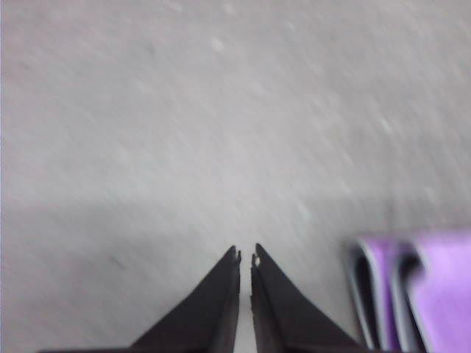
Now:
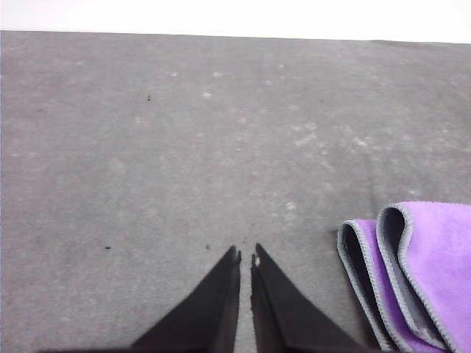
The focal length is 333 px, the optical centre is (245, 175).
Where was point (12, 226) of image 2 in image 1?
[17, 233]
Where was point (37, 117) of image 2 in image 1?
[25, 75]
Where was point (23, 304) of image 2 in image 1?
[41, 329]
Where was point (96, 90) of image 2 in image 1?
[89, 32]
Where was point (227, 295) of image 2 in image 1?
on the gripper
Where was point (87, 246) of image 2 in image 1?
[97, 261]
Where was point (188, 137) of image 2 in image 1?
[197, 111]
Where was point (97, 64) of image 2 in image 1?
out of view
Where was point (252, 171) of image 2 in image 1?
[266, 164]
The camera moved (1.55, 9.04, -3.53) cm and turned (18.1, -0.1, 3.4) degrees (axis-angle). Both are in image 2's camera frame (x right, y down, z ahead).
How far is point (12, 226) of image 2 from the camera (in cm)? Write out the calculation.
In image 1: (17, 233)
Lens distortion: small
Corrected for the turn = (17, 233) rotated by (-18.1, 0.1, -3.4) degrees = (-2, 368)
Parallax in y = 368 - 226 = 142 px
Pixels from centre = 368 - 175 = 193 px
Depth = (focal length · move down - pixels from centre · move ahead) / parallax = (333 · 9.04 - 193 · (-3.53)) / 142 = (3010.32 - (-681.29)) / 142 = 3691.61 / 142 = 26.0 cm
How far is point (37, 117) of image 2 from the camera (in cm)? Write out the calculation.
In image 1: (25, 75)
Lens distortion: small
Corrected for the turn = (25, 75) rotated by (-18.1, 0.1, -3.4) degrees = (32, 196)
Parallax in y = 196 - 117 = 79 px
Pixels from centre = 196 - 175 = 21 px
Depth = (focal length · move down - pixels from centre · move ahead) / parallax = (333 · 9.04 - 21 · (-3.53)) / 79 = (3010.32 - (-74.13)) / 79 = 3084.45 / 79 = 39.0 cm
